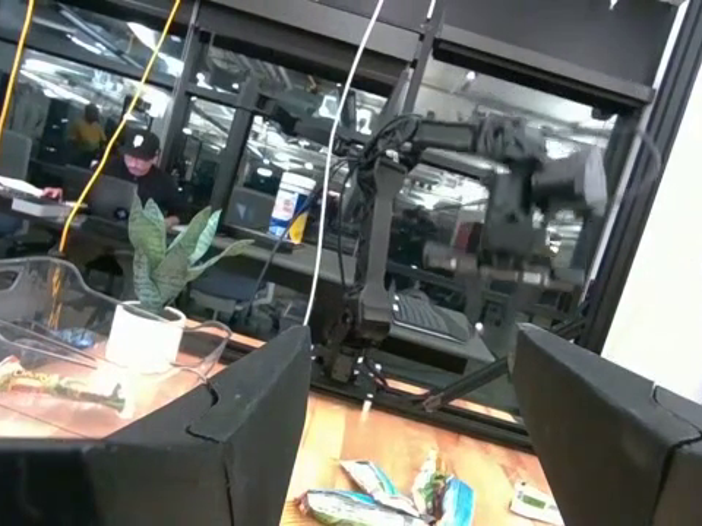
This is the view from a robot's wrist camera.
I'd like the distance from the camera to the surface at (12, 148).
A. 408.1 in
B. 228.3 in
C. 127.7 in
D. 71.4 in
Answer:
C. 127.7 in
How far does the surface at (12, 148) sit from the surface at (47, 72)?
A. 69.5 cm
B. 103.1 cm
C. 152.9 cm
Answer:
A. 69.5 cm
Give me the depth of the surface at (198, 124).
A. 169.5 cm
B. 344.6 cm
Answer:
B. 344.6 cm
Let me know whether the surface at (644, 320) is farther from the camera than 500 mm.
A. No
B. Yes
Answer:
B. Yes
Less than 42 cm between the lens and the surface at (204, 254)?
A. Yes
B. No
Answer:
B. No
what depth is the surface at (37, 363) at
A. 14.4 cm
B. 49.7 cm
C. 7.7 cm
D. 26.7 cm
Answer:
B. 49.7 cm
